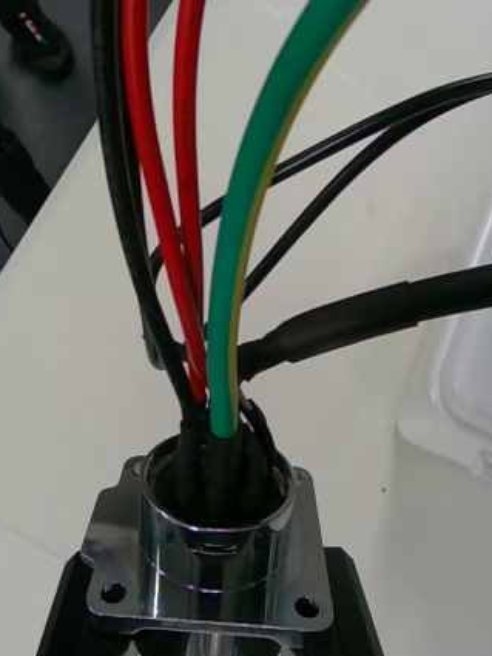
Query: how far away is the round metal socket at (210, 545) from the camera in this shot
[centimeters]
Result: 9.5 cm
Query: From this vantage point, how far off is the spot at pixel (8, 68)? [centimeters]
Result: 123.0 cm
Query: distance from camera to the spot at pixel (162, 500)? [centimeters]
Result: 10.3 cm
